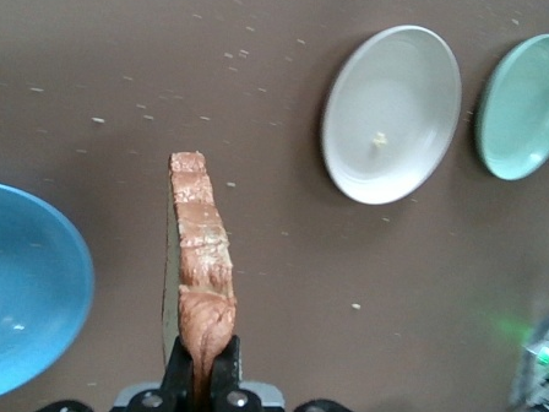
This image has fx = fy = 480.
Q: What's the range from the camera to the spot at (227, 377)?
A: 133 millimetres
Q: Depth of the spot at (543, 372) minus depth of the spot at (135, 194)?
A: 636 millimetres
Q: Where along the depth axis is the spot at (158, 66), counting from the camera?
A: 384 millimetres
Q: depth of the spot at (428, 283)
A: 716 millimetres
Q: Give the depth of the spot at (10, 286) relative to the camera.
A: 377 millimetres
